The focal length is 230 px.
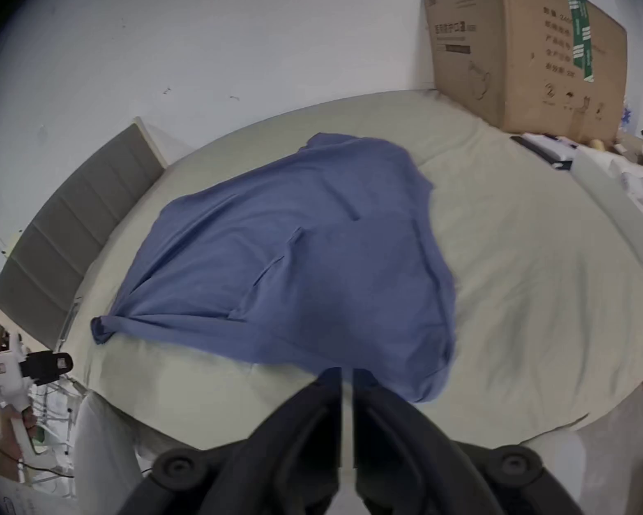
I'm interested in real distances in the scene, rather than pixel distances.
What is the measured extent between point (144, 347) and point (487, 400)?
442mm

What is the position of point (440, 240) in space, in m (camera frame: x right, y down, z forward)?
(0.140, -0.022, 0.254)

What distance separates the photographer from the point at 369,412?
2.57 inches

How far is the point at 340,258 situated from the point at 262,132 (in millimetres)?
753

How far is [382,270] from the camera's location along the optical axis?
0.25 m

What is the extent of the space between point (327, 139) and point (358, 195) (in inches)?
7.43

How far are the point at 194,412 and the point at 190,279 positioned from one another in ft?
0.66

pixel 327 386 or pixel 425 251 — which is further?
pixel 425 251

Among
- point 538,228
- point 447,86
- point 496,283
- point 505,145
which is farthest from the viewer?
point 447,86

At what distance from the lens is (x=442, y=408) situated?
0.475 feet

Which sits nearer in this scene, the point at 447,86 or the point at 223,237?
the point at 223,237

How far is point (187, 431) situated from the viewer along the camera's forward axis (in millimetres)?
186

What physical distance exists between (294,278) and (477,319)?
203 mm

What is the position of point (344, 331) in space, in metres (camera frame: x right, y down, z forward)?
(0.021, 0.070, 0.215)

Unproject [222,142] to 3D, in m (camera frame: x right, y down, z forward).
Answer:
(-0.463, -0.533, 0.949)

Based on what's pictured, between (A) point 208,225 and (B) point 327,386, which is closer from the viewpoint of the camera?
(B) point 327,386

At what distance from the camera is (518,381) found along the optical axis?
132 millimetres

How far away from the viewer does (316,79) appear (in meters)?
0.85

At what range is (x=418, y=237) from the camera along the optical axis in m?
0.26

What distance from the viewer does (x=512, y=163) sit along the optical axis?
12.49 inches

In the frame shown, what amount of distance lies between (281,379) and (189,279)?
9.00 inches

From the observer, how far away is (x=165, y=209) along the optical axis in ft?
1.85

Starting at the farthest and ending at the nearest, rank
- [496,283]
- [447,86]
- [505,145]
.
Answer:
[447,86] > [505,145] > [496,283]
